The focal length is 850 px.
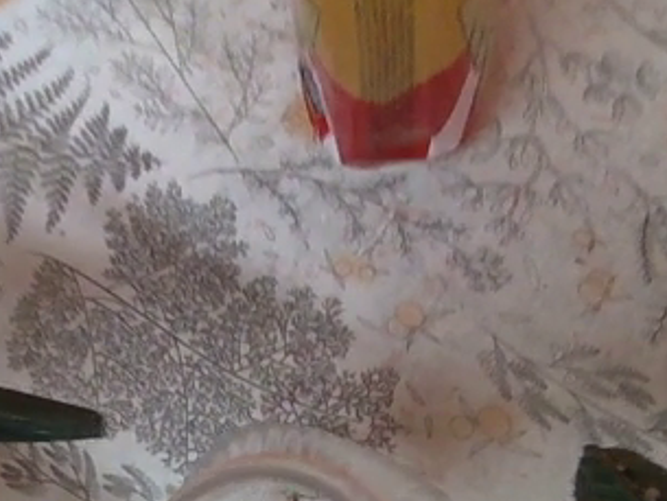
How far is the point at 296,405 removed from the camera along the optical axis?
1.025 ft

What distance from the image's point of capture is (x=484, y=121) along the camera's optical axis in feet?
1.143

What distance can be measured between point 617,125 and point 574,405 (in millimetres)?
111

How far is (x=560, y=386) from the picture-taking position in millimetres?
312

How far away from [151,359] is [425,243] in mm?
113

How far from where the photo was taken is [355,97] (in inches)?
11.15

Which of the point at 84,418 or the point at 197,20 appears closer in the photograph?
the point at 84,418

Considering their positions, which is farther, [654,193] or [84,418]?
[654,193]

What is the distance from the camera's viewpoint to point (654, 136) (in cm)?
34.3

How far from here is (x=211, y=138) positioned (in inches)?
13.80

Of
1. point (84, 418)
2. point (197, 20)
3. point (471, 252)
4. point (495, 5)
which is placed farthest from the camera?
point (197, 20)

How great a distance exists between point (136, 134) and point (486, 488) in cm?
19.4

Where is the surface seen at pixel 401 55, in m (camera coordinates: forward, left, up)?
(0.262, -0.020, 0.059)

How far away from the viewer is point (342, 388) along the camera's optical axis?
31.4 centimetres

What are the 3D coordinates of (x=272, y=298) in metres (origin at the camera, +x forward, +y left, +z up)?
(0.326, 0.024, -0.018)

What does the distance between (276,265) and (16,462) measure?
0.402 ft

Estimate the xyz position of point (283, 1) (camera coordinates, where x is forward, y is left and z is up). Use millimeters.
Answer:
(372, 22, 110)

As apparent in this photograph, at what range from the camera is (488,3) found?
259 mm

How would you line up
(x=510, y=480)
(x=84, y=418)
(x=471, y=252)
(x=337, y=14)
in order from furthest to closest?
(x=471, y=252) → (x=510, y=480) → (x=337, y=14) → (x=84, y=418)

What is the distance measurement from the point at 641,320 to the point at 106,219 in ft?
0.674

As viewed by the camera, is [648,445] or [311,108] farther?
[311,108]

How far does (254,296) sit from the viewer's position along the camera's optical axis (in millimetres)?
327

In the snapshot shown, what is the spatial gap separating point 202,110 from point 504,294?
0.467 feet
